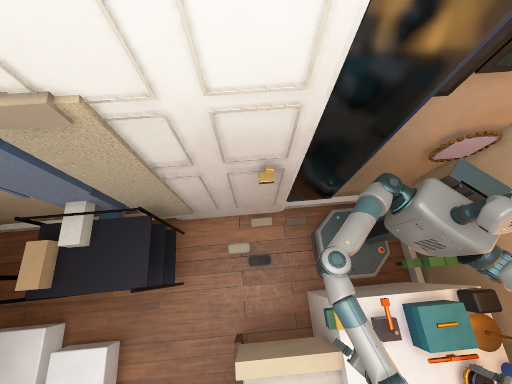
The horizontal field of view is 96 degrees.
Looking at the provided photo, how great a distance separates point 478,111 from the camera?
1.082 m

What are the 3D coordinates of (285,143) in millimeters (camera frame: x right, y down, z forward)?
(130, -214, 1020)

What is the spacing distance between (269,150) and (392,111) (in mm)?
507

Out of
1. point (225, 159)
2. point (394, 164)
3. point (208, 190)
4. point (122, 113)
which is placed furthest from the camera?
point (394, 164)

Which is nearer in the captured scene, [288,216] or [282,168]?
[282,168]

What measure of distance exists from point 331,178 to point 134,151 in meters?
1.123

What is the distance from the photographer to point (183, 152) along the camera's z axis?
1.017 m

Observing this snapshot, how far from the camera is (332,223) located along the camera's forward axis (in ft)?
6.161

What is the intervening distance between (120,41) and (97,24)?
4.7cm

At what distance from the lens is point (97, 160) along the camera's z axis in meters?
0.970

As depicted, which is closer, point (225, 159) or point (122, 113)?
point (122, 113)

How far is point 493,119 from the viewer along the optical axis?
1.159 m

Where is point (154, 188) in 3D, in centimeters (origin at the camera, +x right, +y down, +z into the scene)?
(-57.6, -2.0, 131.1)

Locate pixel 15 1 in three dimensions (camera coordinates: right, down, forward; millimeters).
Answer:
(-461, -365, 442)

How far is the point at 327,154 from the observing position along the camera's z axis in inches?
45.80

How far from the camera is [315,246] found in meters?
1.935

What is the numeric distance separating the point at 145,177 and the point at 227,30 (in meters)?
0.857

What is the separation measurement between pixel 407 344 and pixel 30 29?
1.867m

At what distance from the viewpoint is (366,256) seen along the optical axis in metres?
1.793

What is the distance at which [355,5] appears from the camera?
19.78 inches

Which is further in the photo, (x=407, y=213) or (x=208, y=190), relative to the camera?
(x=208, y=190)

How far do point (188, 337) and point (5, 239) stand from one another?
6.209ft

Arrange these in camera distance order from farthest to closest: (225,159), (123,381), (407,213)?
(123,381) > (225,159) > (407,213)
